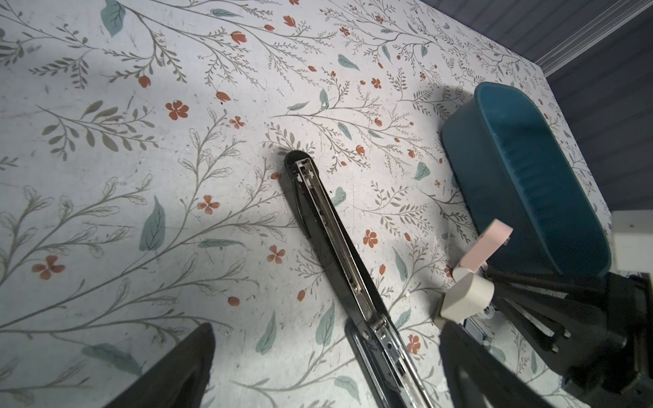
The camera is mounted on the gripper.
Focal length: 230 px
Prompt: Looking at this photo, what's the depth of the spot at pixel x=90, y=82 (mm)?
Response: 167 millimeters

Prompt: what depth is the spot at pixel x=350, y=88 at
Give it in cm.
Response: 28.1 centimeters

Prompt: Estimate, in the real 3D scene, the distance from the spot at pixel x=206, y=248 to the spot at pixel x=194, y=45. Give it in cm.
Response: 17.8 centimeters

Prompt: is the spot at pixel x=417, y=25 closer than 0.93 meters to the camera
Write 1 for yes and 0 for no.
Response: 1

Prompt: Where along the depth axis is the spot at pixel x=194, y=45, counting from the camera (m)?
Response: 0.212 meters

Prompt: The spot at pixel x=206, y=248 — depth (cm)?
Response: 16.5 centimeters

